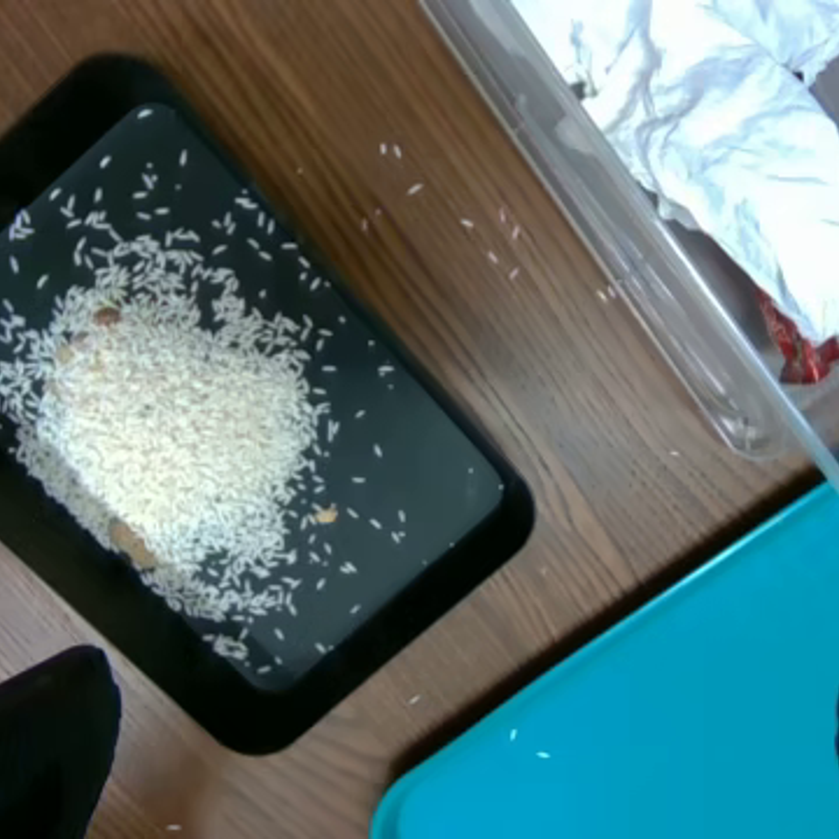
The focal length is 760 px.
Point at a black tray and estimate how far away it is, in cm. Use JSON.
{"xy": [441, 476], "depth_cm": 37.2}
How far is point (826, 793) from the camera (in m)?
0.426
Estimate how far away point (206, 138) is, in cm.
33.5
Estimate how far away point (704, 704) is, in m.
0.407
